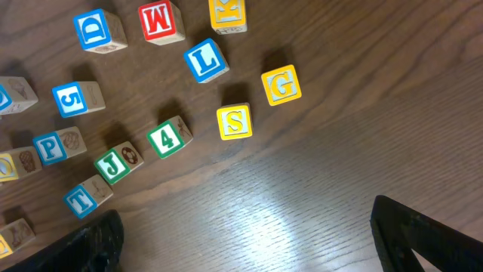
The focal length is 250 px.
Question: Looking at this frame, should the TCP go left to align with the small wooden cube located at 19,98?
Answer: yes

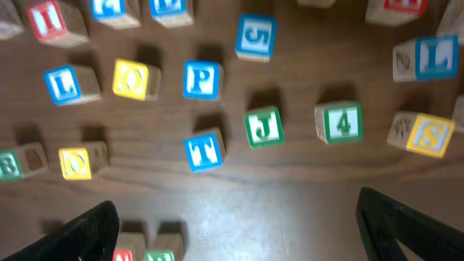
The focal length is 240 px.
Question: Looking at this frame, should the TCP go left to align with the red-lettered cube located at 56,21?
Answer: yes

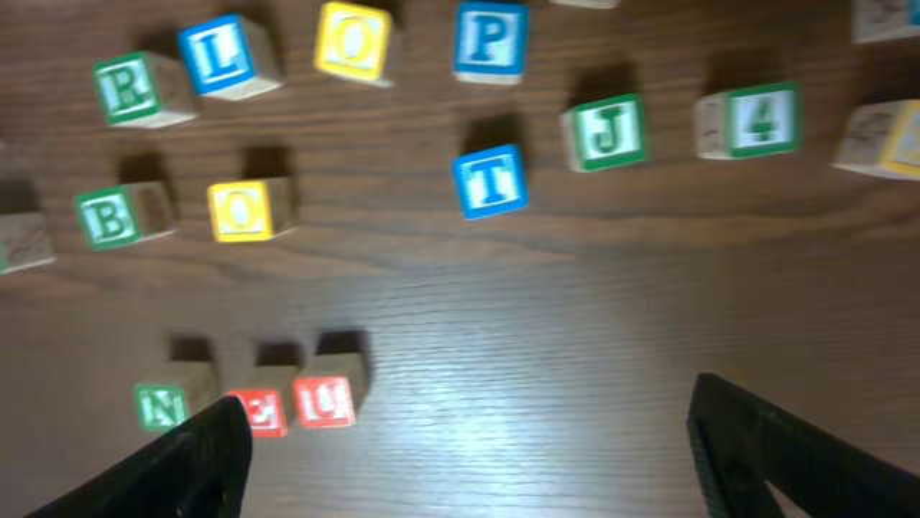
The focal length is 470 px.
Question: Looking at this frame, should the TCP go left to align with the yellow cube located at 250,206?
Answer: yes

